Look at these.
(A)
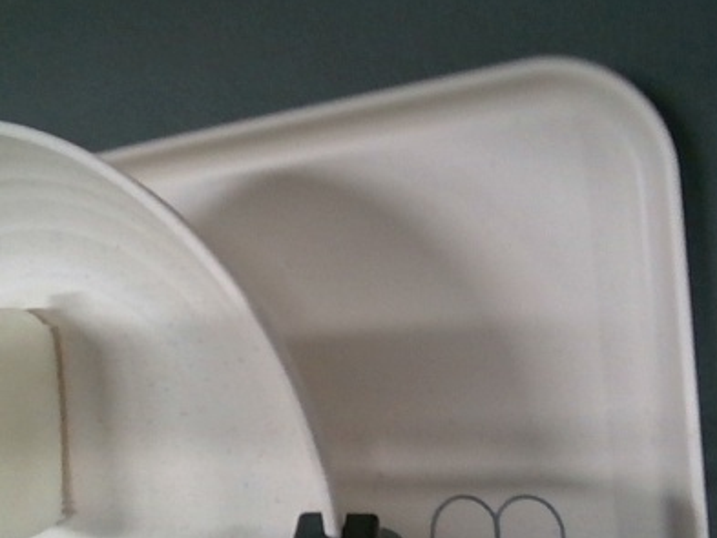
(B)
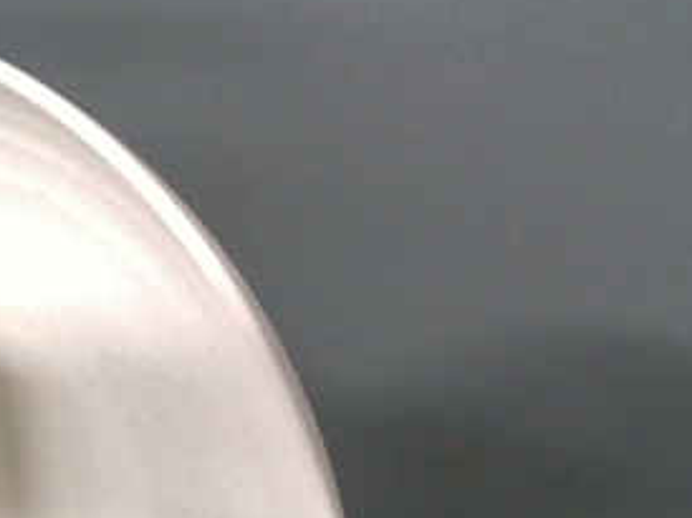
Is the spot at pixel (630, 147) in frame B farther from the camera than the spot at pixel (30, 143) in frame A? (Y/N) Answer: Y.
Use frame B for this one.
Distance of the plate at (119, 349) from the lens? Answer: 0.171 m.
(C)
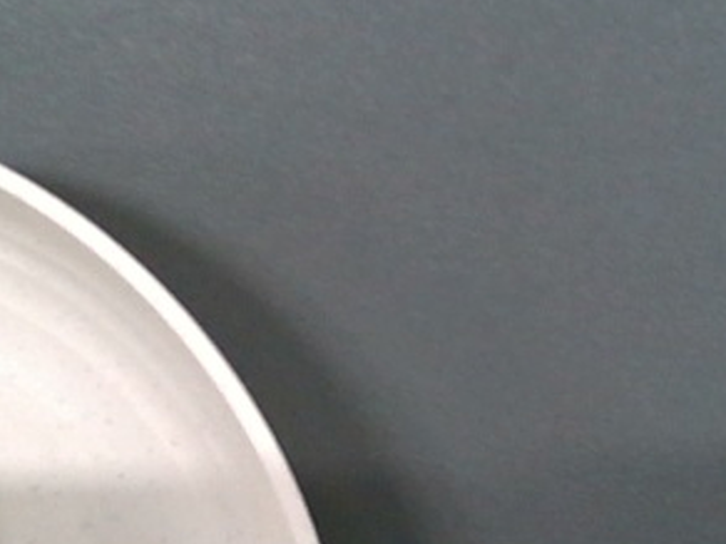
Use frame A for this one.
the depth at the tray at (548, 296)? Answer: 0.200 m.
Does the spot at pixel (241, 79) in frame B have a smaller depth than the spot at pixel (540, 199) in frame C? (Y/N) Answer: N.
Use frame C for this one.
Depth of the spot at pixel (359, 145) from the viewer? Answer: 0.163 m.
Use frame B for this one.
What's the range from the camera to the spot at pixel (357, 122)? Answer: 0.396 m.
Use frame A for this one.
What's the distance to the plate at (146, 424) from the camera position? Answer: 0.186 m.
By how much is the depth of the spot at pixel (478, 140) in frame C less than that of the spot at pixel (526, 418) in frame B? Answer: 0.222 m.
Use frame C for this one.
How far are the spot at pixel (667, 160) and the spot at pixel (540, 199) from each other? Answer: 0.021 m.
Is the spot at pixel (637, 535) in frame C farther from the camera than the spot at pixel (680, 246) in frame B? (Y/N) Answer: N.
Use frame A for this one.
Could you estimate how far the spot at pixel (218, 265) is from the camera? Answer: 0.147 m.
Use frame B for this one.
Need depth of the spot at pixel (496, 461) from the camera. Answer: 0.389 m.
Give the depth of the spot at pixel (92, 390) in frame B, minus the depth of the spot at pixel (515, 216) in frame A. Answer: -0.027 m.
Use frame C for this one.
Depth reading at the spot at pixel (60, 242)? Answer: 0.158 m.
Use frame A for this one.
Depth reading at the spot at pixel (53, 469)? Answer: 0.184 m.
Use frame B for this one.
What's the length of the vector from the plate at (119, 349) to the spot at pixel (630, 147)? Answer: 0.240 m.
